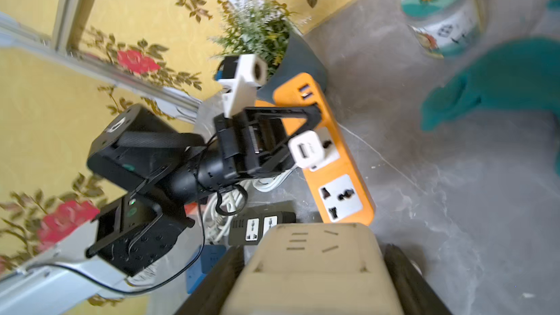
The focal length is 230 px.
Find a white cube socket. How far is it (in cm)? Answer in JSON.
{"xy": [315, 275], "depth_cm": 7.1}
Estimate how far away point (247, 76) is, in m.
0.26
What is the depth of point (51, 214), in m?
0.59
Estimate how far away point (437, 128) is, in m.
0.30
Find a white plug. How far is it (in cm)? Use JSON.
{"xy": [307, 150], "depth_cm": 18.8}
